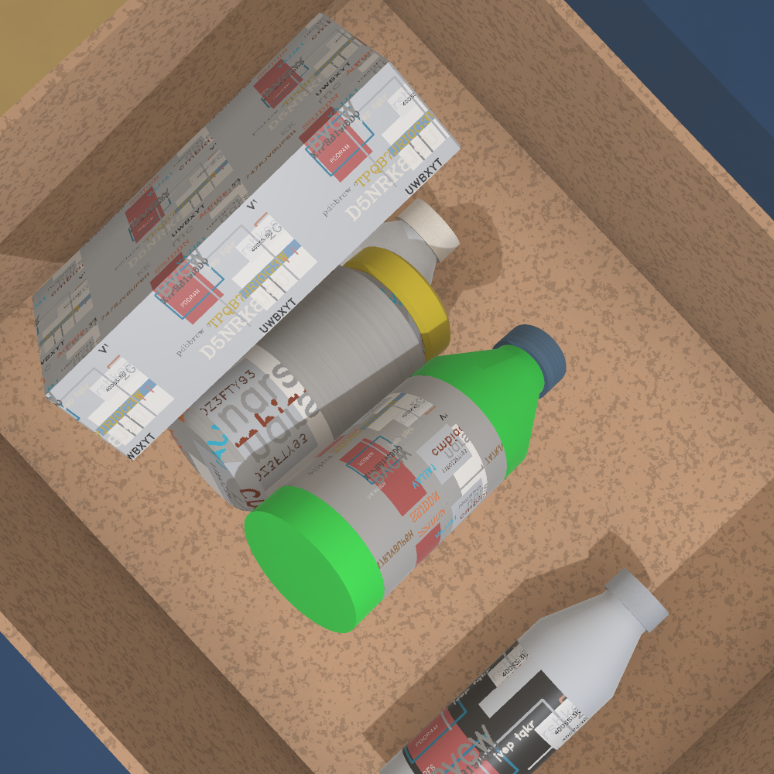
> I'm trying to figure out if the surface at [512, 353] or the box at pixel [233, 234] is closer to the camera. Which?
For the surface at [512, 353] versus the box at pixel [233, 234], closer to the camera is the box at pixel [233, 234].
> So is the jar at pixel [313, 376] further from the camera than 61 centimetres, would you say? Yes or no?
No
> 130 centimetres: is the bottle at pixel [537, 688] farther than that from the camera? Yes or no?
No
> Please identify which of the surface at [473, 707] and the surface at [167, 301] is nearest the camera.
When the surface at [473, 707] and the surface at [167, 301] are compared by distance to the camera, the closer is the surface at [167, 301].
